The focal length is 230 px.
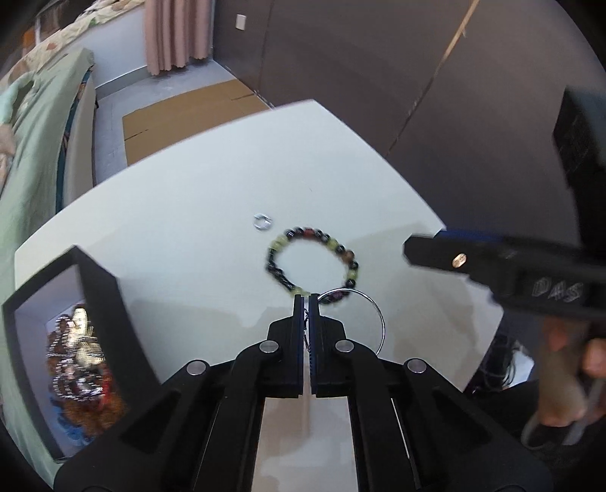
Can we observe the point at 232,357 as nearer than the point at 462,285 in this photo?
Yes

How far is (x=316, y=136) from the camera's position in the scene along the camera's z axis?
243mm

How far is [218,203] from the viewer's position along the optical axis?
183 millimetres

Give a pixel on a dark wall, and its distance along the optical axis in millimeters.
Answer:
(417, 76), 412 millimeters

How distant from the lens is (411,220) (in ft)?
0.704

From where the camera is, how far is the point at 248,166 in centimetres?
20.6

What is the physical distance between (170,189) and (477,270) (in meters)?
0.229

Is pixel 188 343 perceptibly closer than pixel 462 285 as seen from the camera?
Yes

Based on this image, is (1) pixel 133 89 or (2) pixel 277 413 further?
(1) pixel 133 89

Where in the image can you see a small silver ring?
[262, 221]

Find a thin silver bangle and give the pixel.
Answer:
[382, 321]

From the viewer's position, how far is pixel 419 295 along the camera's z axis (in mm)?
182

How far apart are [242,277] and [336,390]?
0.113 m

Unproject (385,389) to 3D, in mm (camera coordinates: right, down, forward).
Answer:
(24, 43, 55)

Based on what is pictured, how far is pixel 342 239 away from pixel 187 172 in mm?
153

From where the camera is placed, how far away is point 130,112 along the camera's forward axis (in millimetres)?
824

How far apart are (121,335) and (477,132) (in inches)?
25.56

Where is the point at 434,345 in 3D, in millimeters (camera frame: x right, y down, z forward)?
(114, 89, 164)

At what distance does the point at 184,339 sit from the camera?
0.134 meters

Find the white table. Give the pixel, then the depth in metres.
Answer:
[182, 227], 0.168 metres

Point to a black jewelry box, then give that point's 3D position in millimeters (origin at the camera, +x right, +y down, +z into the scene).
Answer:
(110, 303), at (-122, 38, 106)

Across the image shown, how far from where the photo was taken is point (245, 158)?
210 mm
